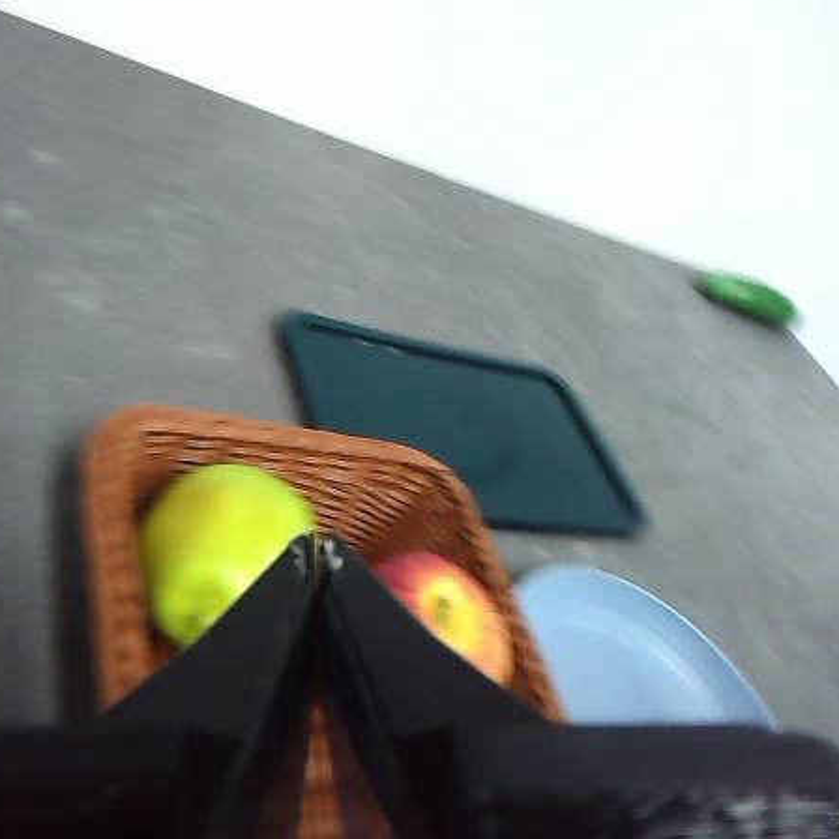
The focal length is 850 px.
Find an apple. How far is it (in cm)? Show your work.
Location: (452, 611)
Edges: (399, 559), (511, 658)
Apparent span = √((511 − 399)² + (658 − 559)²) = 149 px
Actual span ≈ 6.0 cm
Depth = focal length × actual span ÷ apparent span = 850 × 6.0 ÷ 149 = 34.2 cm
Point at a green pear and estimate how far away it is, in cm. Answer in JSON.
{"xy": [214, 536], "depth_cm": 31.2}
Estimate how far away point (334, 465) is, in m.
0.411
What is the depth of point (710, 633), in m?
0.556
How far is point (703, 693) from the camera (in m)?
0.509
